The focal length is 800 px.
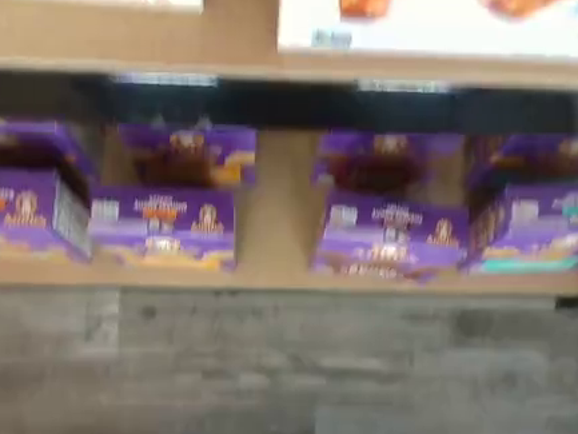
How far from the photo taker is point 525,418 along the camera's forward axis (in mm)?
1000

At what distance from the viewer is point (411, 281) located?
0.958m

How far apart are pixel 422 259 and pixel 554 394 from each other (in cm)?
31.9

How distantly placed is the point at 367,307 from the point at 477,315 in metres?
0.140

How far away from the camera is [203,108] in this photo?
35.6 centimetres

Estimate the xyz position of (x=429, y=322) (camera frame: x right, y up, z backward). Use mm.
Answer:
(178, -134, -1020)

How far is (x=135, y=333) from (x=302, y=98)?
714 millimetres

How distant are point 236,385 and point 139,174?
289 millimetres

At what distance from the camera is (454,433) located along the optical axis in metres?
0.993

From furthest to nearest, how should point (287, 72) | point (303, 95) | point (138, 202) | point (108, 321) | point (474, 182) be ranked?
point (108, 321) → point (474, 182) → point (138, 202) → point (303, 95) → point (287, 72)

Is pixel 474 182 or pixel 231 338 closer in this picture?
pixel 474 182

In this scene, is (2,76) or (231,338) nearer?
(2,76)

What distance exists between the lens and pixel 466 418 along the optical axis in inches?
39.25

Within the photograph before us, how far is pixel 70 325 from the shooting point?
3.284ft

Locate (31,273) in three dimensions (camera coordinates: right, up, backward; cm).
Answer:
(-30.5, -6.6, -94.8)

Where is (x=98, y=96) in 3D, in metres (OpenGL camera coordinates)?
(-0.081, 0.051, -0.346)

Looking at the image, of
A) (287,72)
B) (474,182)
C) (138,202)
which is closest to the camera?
(287,72)

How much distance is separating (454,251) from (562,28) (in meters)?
0.500

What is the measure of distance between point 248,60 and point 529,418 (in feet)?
2.675

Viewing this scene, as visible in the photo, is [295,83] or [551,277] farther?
[551,277]

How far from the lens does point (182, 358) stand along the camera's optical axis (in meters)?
0.998

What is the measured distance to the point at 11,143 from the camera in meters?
0.815

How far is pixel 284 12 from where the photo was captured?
0.287 meters
